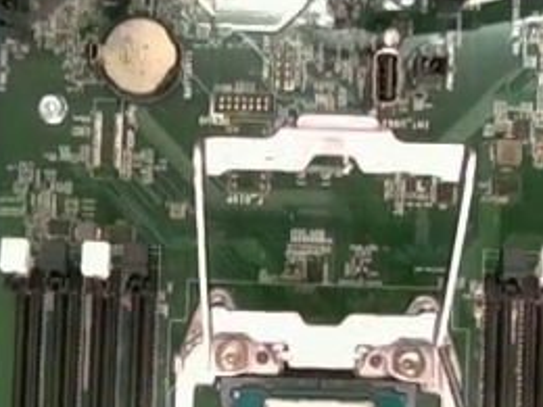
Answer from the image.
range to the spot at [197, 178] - 0.22 metres
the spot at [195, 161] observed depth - 0.21 metres
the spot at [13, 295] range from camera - 0.22 metres
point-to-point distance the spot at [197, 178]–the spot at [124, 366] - 0.05 metres
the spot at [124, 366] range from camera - 0.22 metres
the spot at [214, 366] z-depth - 0.22 metres
